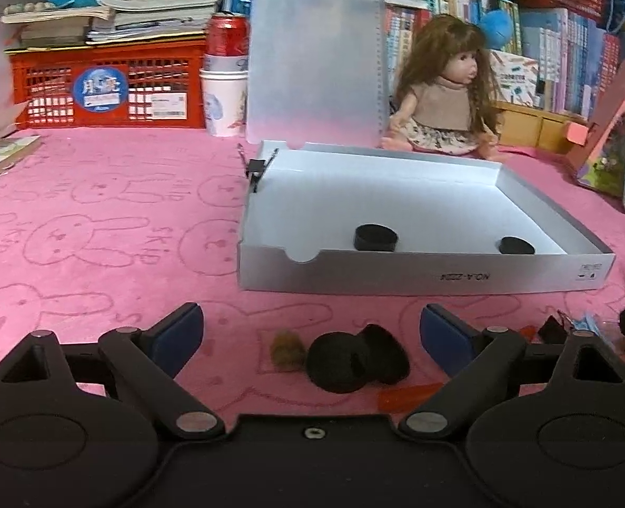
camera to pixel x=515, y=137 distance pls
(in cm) 66.7 cm.
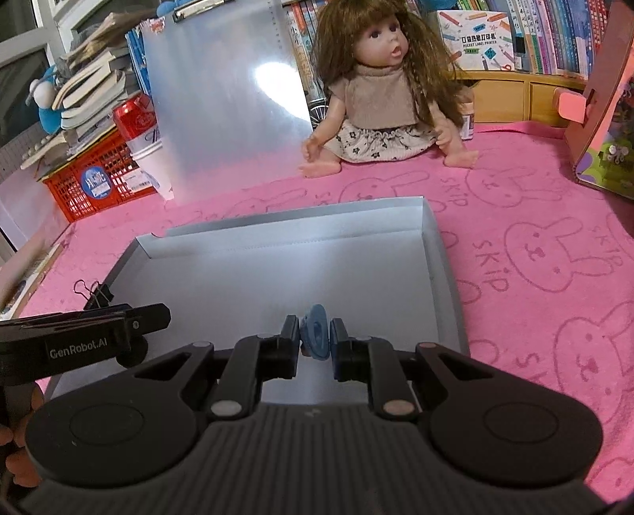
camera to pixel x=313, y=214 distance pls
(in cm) 24.2 cm.
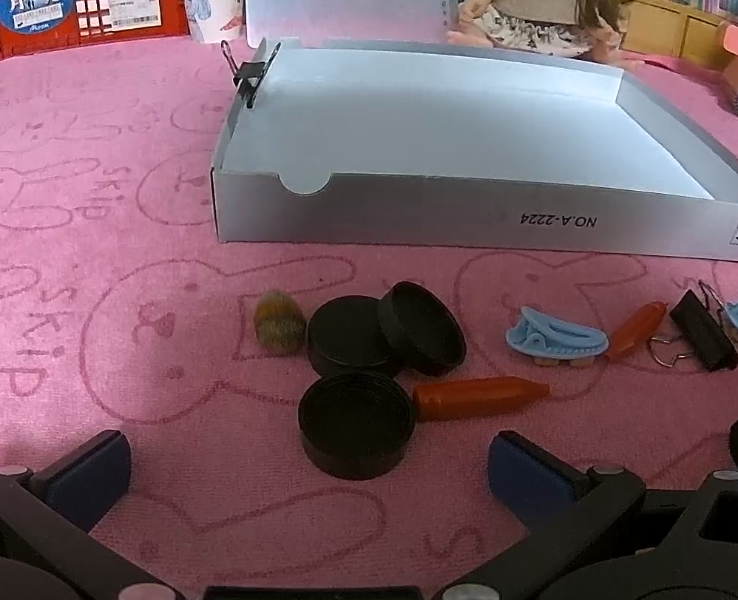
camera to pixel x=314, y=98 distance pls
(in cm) 35.9 cm.
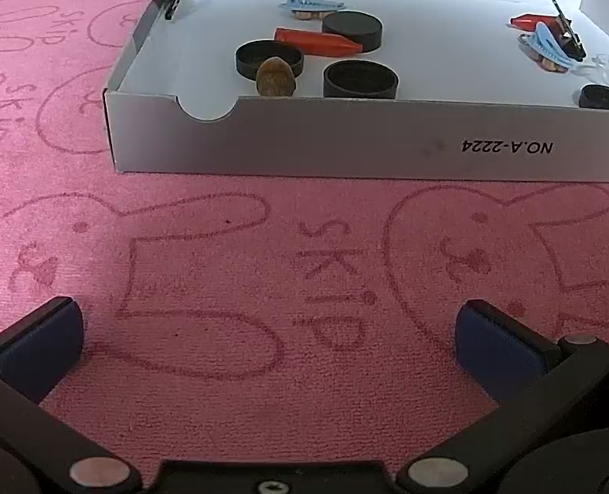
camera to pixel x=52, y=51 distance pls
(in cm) 29.0 cm.
